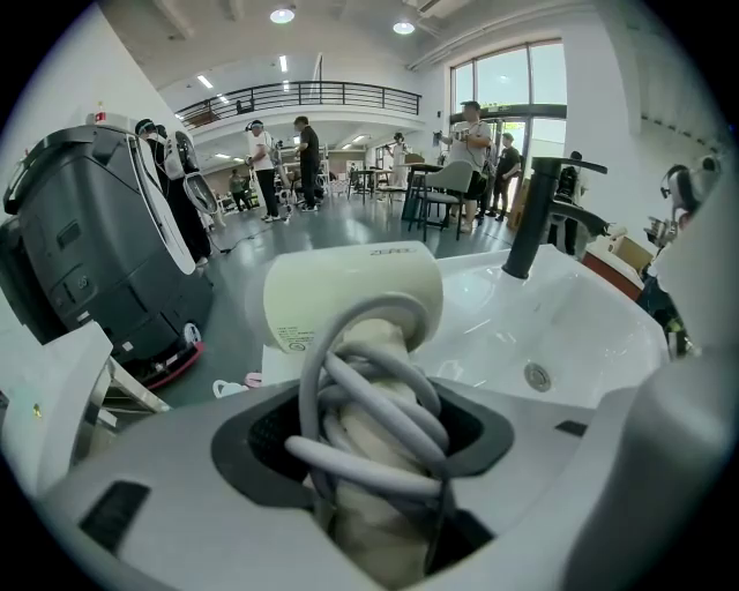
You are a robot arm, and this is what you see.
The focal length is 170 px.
(1) please estimate depth for the spot at pixel (249, 339)
Tell me briefly.
Solution: Estimated at 0.67 m.
(2) Tell me the distance from the viewpoint to the spot at pixel (409, 219). Tell me briefly.
Solution: About 2.23 m.
(3) Please report the distance between the lens and the spot at pixel (323, 214). Tell me briefly.
Solution: Estimated at 2.71 m.
(4) Depth estimate for the spot at pixel (352, 224), please. Tell me briefly.
Solution: Roughly 2.15 m from the viewpoint.
(5) From the camera, how far is the spot at pixel (513, 338)? Tell me briefly.
Solution: About 0.15 m.
(6) The spot at pixel (498, 201) vs the spot at pixel (458, 171): how much deeper into the scene is the first? Answer in a sentence.
Solution: Depth difference is 1.48 m.
(7) Could you work out the distance between the spot at pixel (513, 338) and the spot at pixel (458, 171)? Tell me briefly.
Solution: Looks like 1.70 m.
